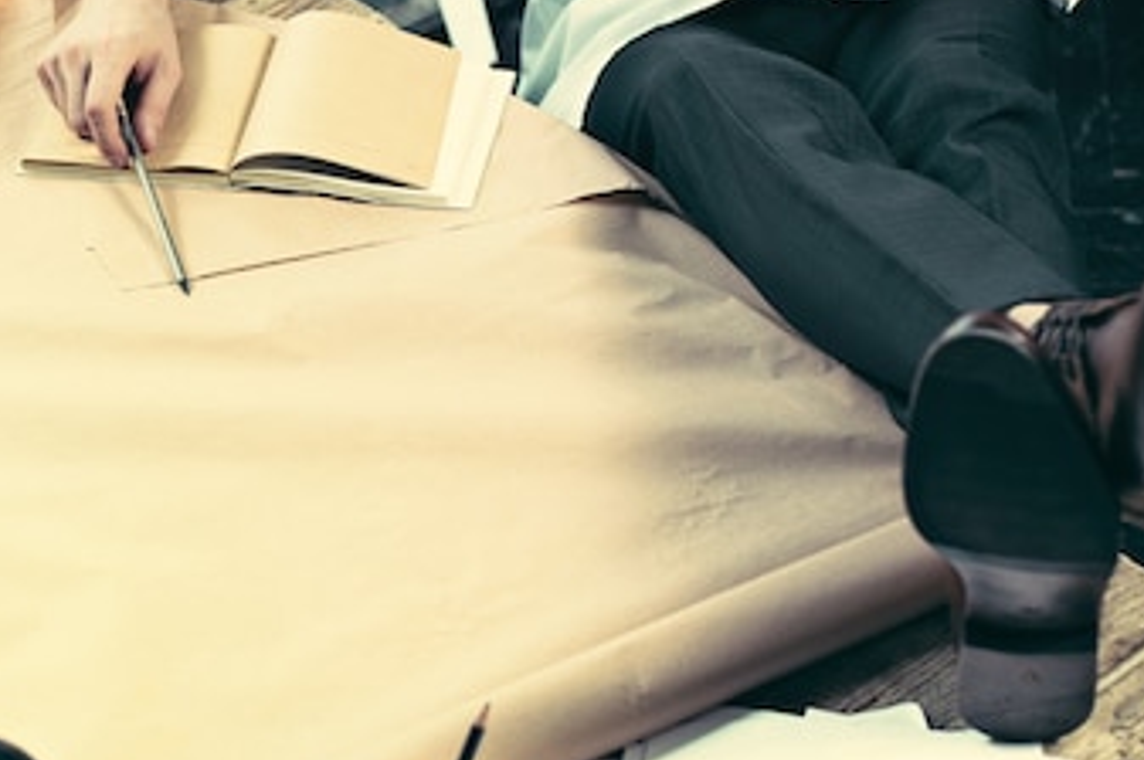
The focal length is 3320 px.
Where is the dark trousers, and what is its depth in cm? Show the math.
Position in the image: (863, 154)
Opposite edges: (602, 76), (1071, 222)
Span in pixels = sqrt((1071 - 602)^2 + (222 - 76)^2) = 491 px
Real span: about 37.9 cm
Distance = focal length * real span / span in pixels = 3320 * 37.9 / 491 = 256.3 cm
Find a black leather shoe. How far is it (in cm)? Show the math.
Position in the image: (1013, 524)
Opposite edges: (979, 313), (1047, 737)
Span in pixels = sqrt((1047 - 979)^2 + (737 - 313)^2) = 429 px
Real span: about 26.6 cm
Distance = focal length * real span / span in pixels = 3320 * 26.6 / 429 = 205.9 cm
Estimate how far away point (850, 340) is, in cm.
233.9
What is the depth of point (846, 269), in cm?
236.2
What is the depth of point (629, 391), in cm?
231.7
